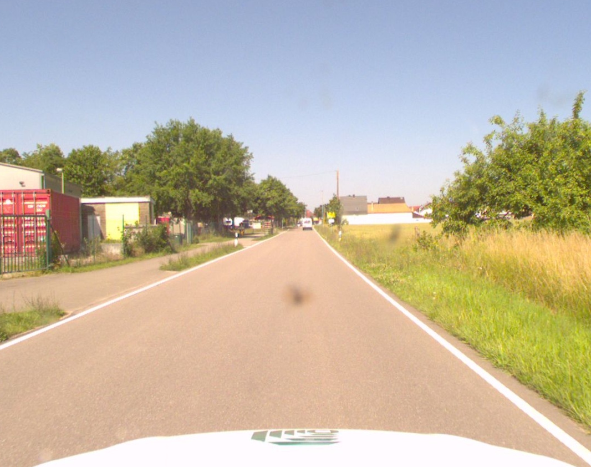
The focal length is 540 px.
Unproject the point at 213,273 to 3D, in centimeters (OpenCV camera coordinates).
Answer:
(-273, 128, 1763)

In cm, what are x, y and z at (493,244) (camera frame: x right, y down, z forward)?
(467, 26, 1282)

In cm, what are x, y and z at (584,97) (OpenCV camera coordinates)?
(937, -438, 1763)

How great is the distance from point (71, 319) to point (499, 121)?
15183 mm

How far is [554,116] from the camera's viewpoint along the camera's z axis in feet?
56.2

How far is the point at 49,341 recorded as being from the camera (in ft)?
23.8

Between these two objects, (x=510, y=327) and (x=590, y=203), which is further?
(x=590, y=203)

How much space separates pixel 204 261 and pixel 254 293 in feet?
36.9

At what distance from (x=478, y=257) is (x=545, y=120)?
6380mm

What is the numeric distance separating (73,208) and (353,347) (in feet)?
72.1

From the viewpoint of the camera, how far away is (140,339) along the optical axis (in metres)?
7.35

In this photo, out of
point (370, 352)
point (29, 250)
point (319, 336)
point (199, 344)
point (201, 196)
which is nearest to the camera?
point (370, 352)

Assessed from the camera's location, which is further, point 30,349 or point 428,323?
point 428,323

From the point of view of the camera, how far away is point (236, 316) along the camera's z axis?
29.6 ft

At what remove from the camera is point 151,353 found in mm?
6559

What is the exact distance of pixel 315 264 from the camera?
2068 centimetres

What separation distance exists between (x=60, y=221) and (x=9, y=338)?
1605cm

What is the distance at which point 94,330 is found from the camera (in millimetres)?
8049

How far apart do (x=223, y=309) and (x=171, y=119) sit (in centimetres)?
5453

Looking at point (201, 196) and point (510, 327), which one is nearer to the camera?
point (510, 327)

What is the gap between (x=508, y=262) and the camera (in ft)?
37.7

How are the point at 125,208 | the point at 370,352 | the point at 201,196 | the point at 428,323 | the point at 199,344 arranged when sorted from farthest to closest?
the point at 201,196, the point at 125,208, the point at 428,323, the point at 199,344, the point at 370,352

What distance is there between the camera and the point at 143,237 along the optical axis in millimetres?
27020
